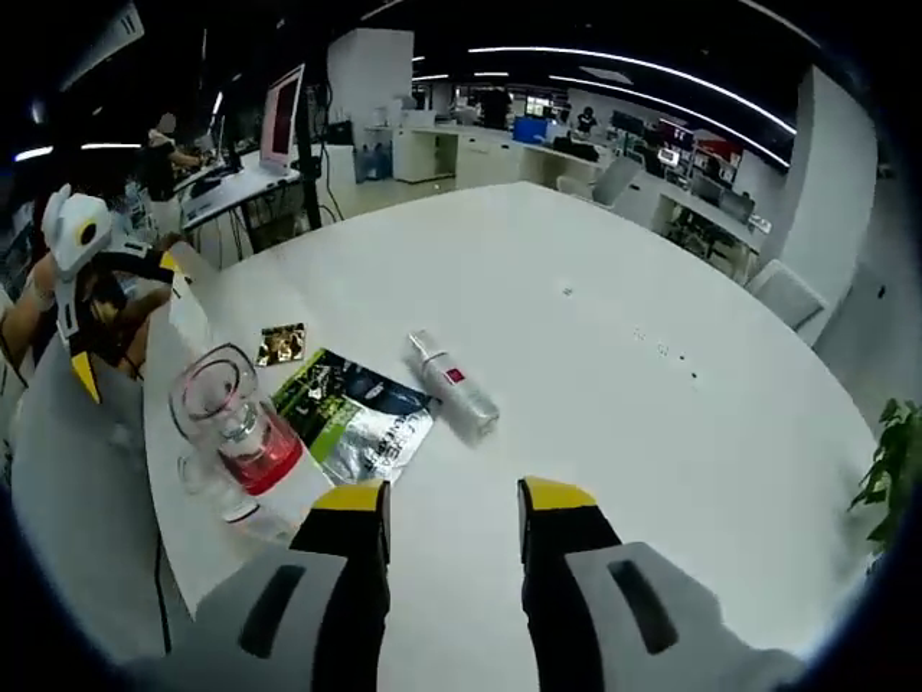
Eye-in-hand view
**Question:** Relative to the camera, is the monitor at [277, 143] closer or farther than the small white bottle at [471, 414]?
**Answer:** farther

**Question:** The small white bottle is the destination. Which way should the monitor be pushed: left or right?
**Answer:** right

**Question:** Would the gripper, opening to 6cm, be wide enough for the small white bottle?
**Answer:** yep

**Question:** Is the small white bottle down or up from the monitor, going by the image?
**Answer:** down

